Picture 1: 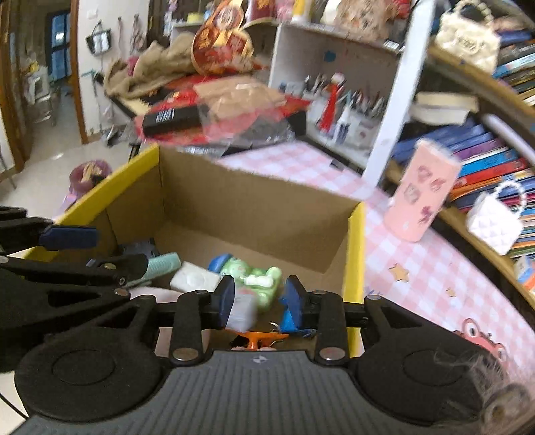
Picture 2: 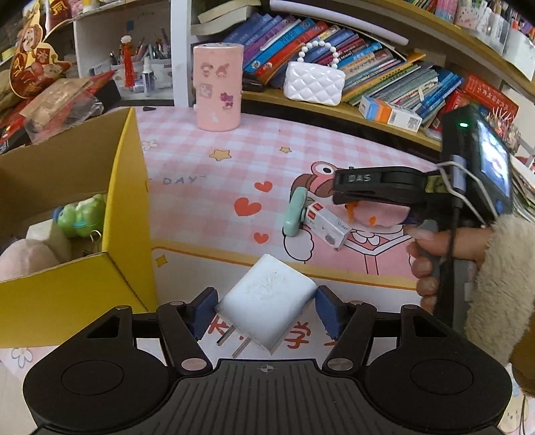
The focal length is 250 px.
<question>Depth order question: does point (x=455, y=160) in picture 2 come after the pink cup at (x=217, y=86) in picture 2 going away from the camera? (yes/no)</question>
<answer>No.</answer>
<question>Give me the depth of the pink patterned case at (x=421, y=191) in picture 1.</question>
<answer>From where the picture was taken, the pink patterned case at (x=421, y=191) in picture 1 is about 33.2cm away.</answer>
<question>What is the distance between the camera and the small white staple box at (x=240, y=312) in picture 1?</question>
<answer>The small white staple box at (x=240, y=312) in picture 1 sits 19.9cm from the camera.</answer>
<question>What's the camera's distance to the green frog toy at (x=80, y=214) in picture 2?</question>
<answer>Relative to the camera, the green frog toy at (x=80, y=214) in picture 2 sits at a depth of 22.8cm.</answer>
